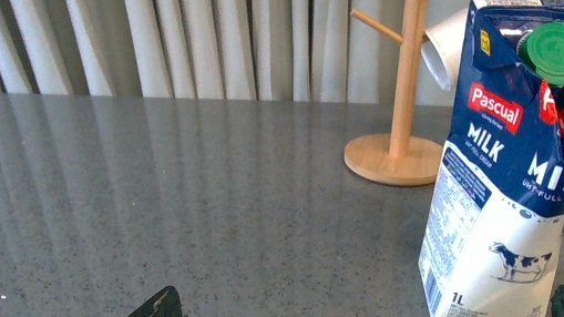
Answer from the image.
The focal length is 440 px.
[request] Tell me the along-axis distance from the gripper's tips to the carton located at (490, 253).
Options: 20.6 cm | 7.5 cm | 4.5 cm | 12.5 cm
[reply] 12.5 cm
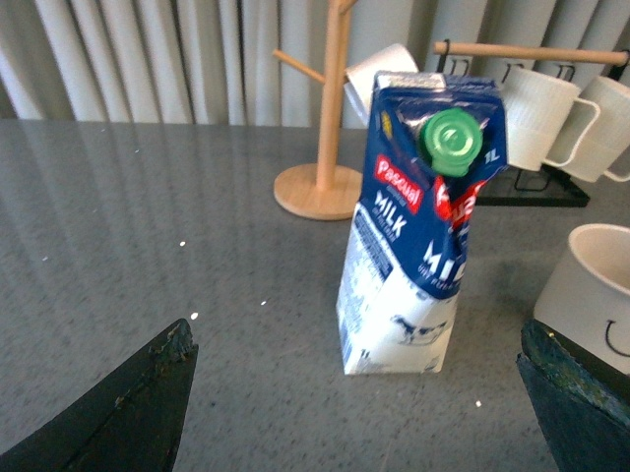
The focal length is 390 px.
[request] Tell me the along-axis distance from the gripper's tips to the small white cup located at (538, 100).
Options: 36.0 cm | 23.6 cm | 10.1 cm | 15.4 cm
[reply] 36.0 cm
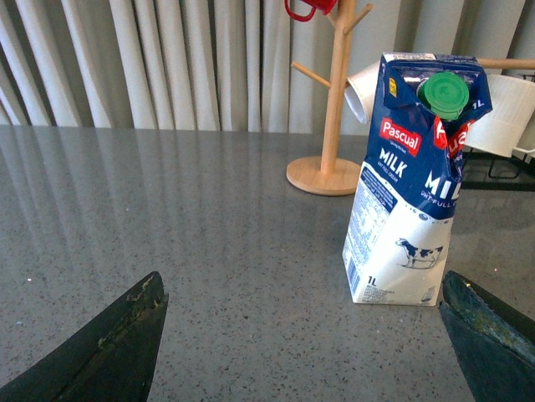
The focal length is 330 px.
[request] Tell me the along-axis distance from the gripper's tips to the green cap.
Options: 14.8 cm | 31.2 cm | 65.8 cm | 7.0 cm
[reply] 14.8 cm
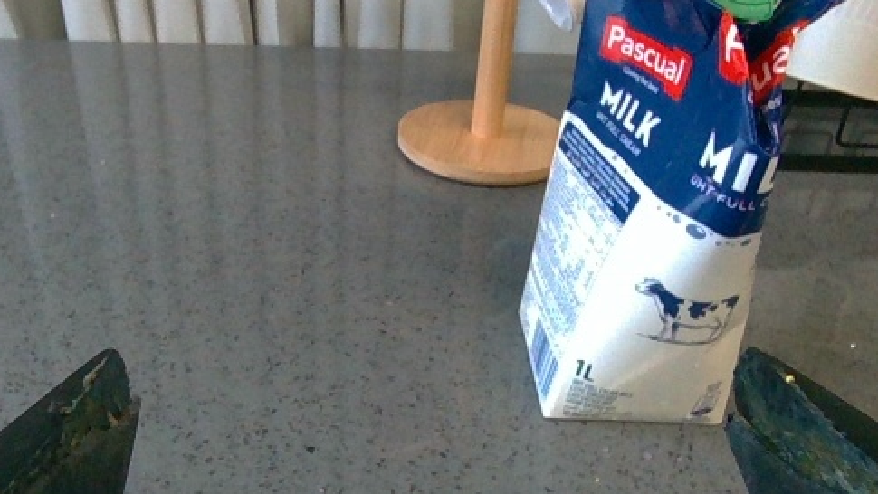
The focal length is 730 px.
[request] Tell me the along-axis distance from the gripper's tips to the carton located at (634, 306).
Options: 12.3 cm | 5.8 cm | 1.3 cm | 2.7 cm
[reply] 12.3 cm
